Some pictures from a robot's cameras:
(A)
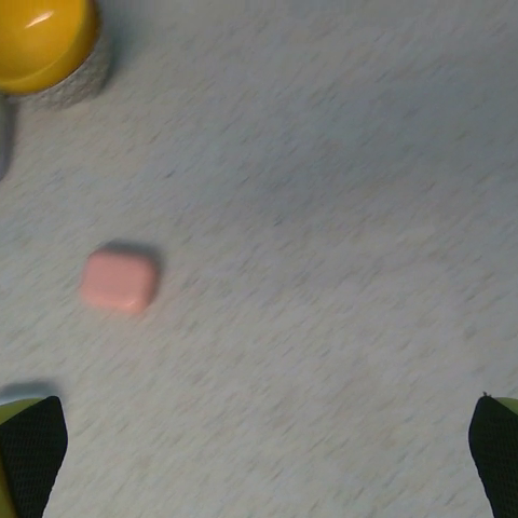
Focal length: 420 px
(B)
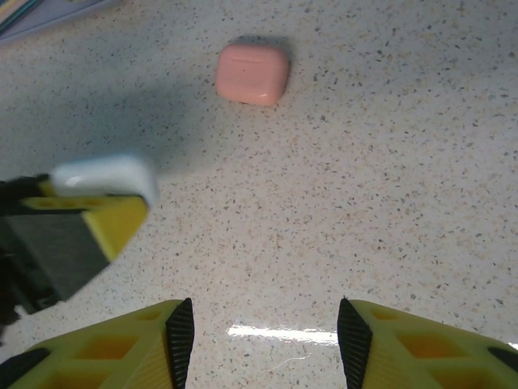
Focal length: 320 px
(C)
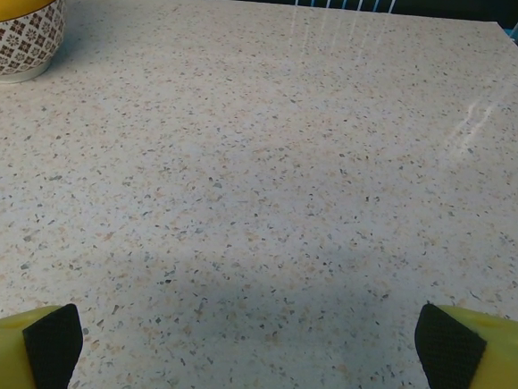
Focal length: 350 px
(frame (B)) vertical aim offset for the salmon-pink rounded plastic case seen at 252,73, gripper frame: up by 51 mm
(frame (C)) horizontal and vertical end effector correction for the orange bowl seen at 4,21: left by 154 mm; up by 73 mm
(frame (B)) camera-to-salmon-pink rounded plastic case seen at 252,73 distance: 240 mm
